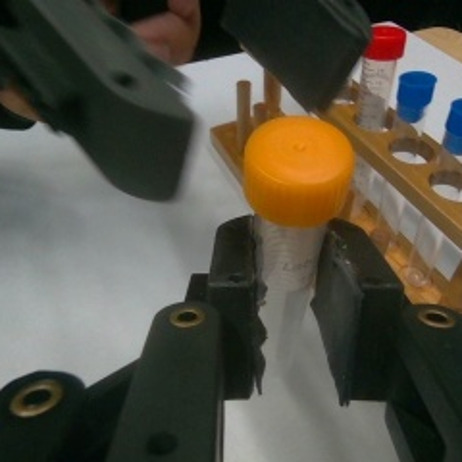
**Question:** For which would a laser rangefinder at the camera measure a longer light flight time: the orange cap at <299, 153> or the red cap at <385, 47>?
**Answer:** the red cap

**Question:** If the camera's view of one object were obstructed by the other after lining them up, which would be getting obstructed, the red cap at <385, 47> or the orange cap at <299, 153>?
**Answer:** the red cap

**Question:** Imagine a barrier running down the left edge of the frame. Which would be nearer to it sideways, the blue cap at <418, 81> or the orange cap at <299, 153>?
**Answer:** the orange cap

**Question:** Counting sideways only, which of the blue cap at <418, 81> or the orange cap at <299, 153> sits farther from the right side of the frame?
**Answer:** the orange cap

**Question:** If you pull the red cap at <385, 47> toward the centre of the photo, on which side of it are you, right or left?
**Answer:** left

